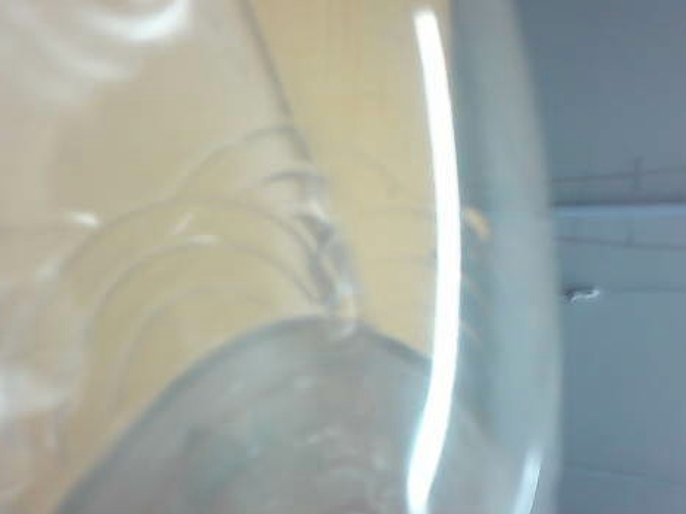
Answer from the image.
The camera is separated from the spot at column 639, row 326 by 152 centimetres.
Looking through the camera, the spot at column 548, row 12 is about 167 centimetres away.
The photo places the spot at column 583, row 417 at a depth of 155 centimetres.
In camera coordinates, the spot at column 545, row 11 has a depth of 168 centimetres.
Measured from the camera, the spot at column 657, row 328 is 150 centimetres away.
